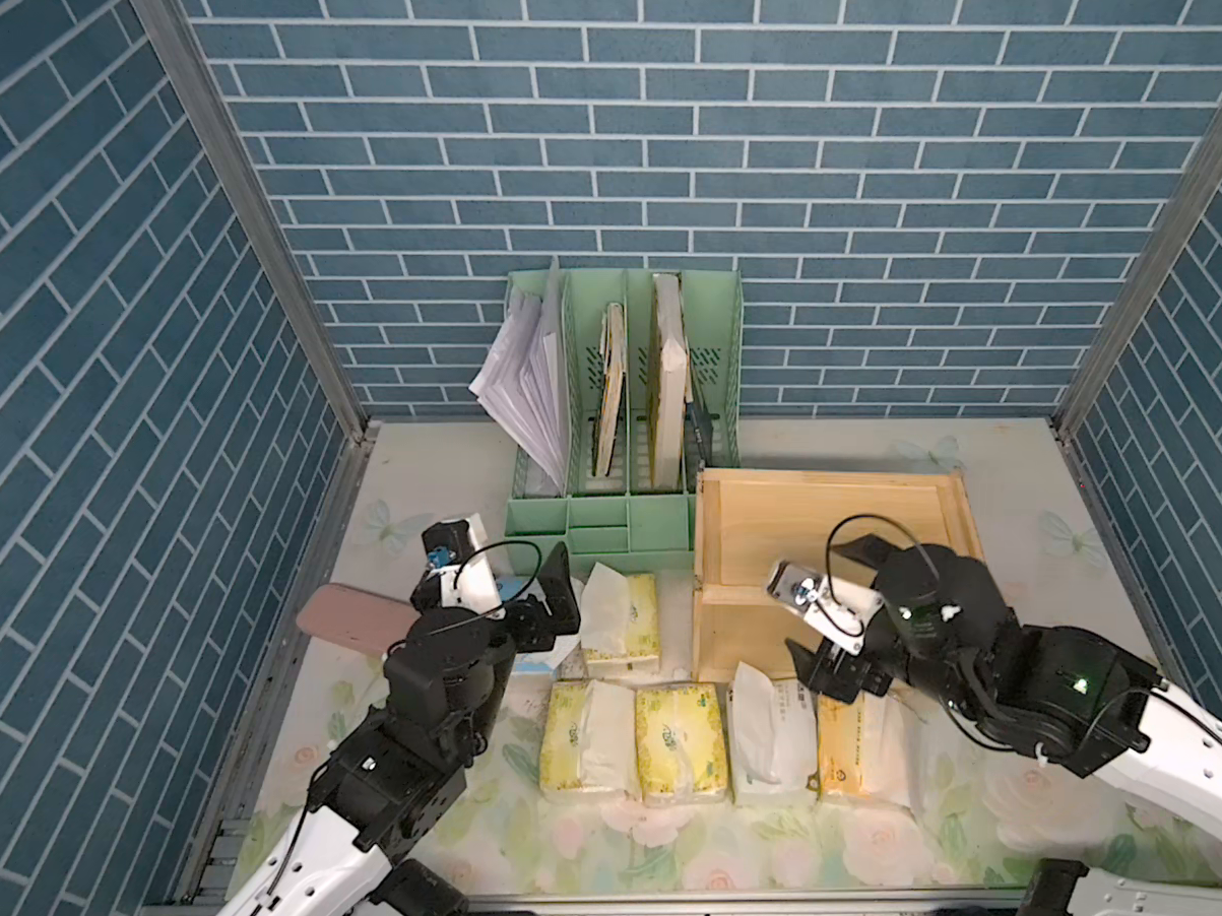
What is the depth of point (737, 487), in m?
0.881
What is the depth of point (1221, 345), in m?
0.928
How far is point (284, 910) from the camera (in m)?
0.466
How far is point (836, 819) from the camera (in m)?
0.840
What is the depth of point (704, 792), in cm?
82.5
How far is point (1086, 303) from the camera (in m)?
1.109
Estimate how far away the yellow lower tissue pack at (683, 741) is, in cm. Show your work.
Endpoints: (638, 741), (728, 741)
Physical size: about 10.3 cm
Size in pixels = 728 - 638 = 90 px
Focal length: about 750 px
Depth = focal length * physical size / size in pixels = 750 * 10.3 / 90 = 85.8 cm
